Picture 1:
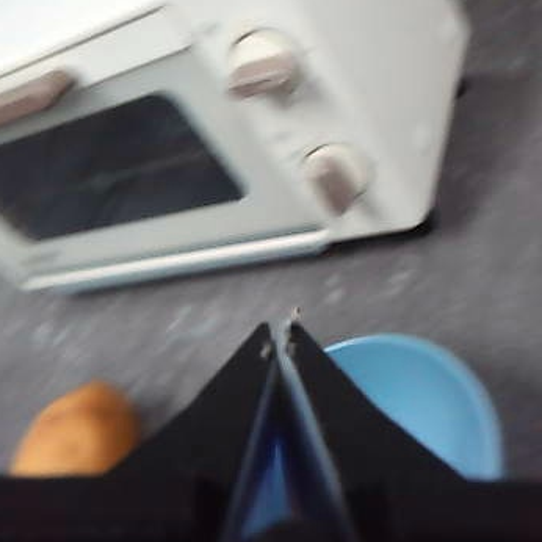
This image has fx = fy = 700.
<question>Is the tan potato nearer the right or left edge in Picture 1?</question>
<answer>left</answer>
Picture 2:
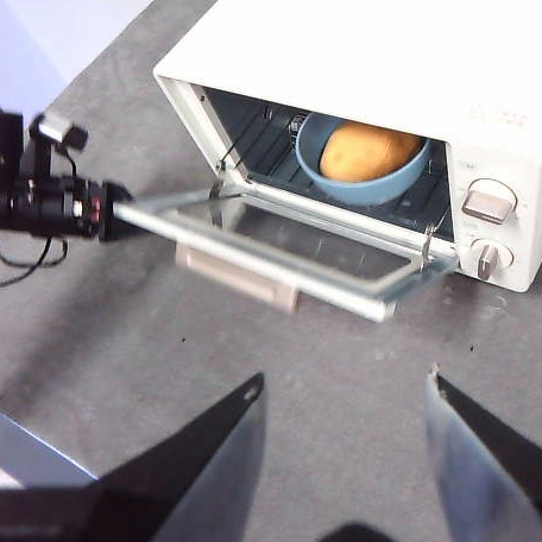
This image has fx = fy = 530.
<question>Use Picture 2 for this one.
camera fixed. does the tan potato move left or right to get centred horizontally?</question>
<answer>left</answer>
